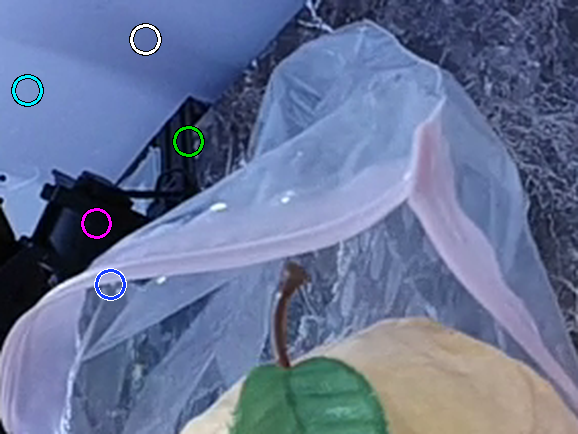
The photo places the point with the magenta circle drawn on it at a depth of 22.4 inches.
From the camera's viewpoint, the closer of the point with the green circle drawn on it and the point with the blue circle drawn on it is the point with the blue circle drawn on it.
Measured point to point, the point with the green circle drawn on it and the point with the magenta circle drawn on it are 8.1 inches apart.
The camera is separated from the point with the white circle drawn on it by 27.9 inches.
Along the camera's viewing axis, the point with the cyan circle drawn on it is 28.7 inches out.
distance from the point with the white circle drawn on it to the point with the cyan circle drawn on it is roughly 5.8 inches
